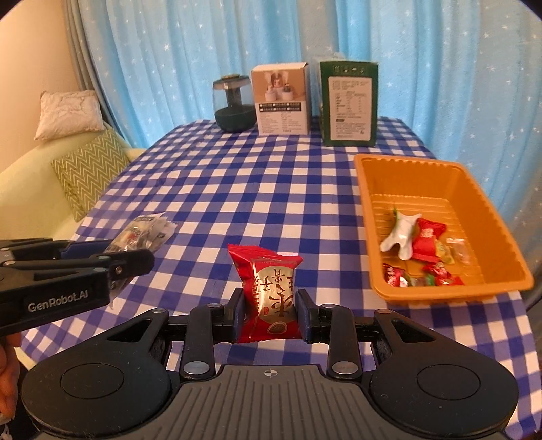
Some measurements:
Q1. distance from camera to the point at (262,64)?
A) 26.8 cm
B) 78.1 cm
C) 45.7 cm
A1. B

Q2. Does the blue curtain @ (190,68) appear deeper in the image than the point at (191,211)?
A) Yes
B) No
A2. A

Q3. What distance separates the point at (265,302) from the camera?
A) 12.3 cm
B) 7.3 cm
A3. A

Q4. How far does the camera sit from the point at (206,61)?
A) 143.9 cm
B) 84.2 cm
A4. B

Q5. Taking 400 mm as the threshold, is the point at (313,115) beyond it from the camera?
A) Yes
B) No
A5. A

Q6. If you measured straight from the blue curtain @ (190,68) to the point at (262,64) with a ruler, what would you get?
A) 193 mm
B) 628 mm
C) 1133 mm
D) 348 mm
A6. D

